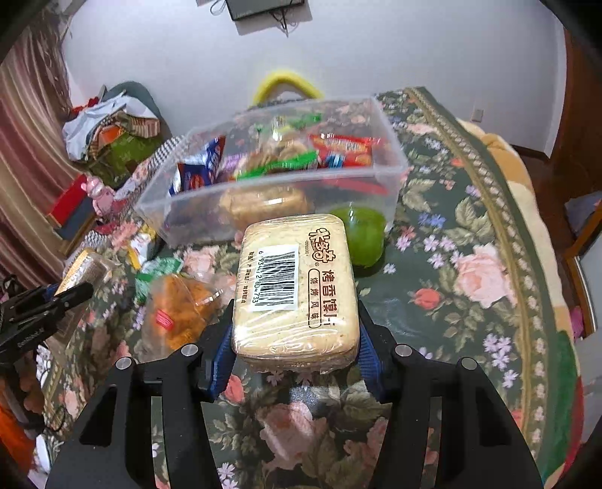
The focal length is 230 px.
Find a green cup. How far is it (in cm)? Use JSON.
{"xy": [363, 235], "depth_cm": 16.0}
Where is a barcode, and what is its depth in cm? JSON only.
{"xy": [295, 278], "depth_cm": 10.2}
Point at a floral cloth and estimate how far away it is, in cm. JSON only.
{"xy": [470, 271], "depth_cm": 14.4}
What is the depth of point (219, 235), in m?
0.23
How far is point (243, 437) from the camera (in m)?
0.12
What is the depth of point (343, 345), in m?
0.09
